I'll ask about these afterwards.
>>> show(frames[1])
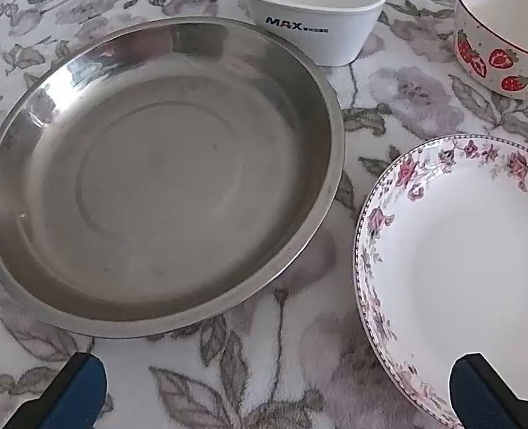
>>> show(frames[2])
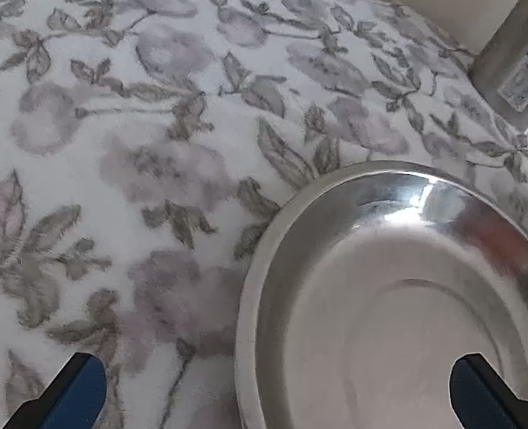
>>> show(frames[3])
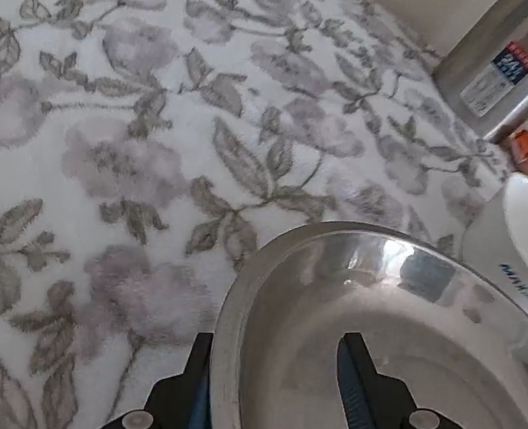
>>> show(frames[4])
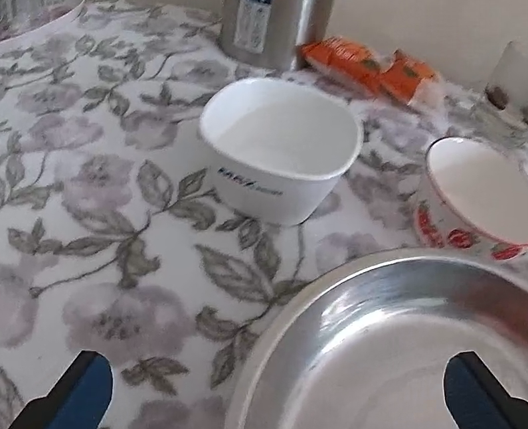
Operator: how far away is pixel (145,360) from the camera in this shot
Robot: Roughly 21.5 centimeters
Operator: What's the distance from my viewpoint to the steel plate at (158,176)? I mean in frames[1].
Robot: Roughly 25.5 centimeters
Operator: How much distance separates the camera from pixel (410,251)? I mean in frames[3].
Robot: Roughly 19.9 centimeters
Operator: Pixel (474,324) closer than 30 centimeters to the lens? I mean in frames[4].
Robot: Yes
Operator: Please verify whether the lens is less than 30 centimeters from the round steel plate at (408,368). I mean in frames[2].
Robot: Yes
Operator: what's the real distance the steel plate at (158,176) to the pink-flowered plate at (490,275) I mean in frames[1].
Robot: Roughly 21.2 centimeters
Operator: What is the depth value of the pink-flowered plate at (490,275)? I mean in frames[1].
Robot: Roughly 20.9 centimeters
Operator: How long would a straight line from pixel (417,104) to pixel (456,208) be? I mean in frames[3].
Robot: Roughly 12.8 centimeters
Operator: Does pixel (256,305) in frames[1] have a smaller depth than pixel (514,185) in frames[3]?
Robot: Yes
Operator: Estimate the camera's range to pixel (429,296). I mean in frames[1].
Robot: Roughly 20.5 centimeters
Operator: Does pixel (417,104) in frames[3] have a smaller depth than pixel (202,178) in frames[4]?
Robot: No
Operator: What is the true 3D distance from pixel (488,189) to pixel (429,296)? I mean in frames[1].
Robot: Roughly 8.7 centimeters
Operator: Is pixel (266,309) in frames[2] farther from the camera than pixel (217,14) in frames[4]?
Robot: No
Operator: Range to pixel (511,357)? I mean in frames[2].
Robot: Roughly 21.6 centimeters
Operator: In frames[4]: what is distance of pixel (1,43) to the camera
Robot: Roughly 41.7 centimeters
